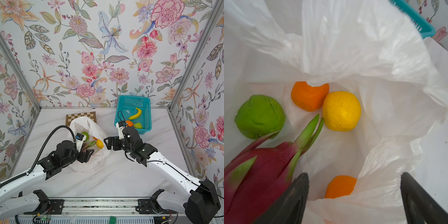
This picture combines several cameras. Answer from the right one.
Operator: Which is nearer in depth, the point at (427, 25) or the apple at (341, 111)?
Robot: Going with the apple at (341, 111).
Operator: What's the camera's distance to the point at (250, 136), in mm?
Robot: Roughly 232 mm.
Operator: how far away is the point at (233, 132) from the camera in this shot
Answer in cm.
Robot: Close to 26.4 cm.
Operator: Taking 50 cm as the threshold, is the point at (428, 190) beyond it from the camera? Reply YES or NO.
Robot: NO
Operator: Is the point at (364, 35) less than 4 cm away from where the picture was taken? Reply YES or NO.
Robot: NO
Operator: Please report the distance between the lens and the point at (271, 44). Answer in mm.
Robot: 94 mm or so.
